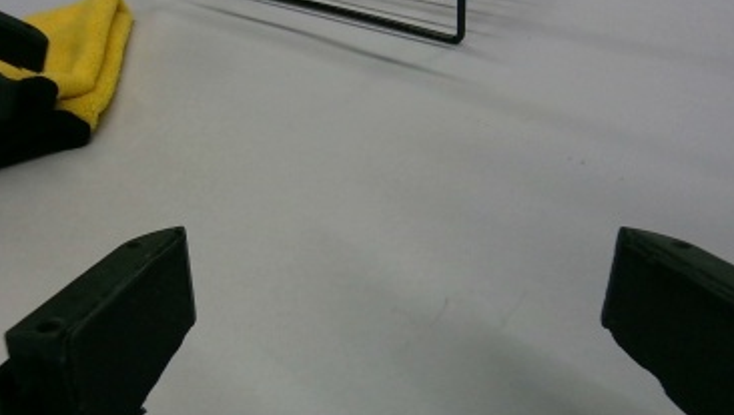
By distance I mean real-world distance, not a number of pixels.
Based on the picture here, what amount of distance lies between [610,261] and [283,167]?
0.133m

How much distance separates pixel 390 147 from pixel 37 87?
0.563 feet

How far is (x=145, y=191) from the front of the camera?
0.199 metres

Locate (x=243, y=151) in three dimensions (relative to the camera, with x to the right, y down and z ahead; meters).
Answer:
(-0.058, -0.027, 0.205)

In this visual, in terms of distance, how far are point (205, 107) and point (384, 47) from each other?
102 mm

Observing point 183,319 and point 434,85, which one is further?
point 434,85

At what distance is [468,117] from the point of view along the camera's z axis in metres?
0.197

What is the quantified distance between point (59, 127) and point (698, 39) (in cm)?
31.6

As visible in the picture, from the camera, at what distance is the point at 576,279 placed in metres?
0.143

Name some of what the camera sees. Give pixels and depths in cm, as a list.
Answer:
- cloth (93, 33): 26.0 cm
- rack (384, 11): 26.5 cm

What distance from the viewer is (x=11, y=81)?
19.1 centimetres

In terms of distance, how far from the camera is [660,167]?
0.542 ft

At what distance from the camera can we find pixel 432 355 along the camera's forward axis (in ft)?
0.442

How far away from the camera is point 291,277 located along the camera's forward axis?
0.523ft

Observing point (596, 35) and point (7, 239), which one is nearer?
point (7, 239)

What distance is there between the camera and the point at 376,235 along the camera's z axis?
0.165 metres

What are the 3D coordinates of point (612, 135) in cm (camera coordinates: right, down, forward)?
(9.9, -2.9, 17.8)
